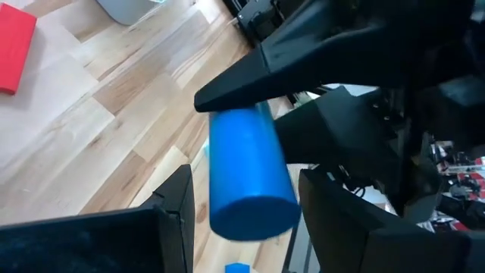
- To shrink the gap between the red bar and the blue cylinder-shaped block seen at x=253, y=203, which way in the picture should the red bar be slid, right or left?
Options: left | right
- right
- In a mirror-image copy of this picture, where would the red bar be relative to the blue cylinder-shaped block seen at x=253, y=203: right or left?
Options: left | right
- right
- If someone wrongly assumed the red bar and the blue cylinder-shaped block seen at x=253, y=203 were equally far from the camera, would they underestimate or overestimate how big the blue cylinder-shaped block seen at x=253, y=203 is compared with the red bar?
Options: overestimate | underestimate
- overestimate
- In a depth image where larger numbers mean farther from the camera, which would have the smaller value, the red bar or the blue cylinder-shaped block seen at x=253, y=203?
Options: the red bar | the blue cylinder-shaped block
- the blue cylinder-shaped block
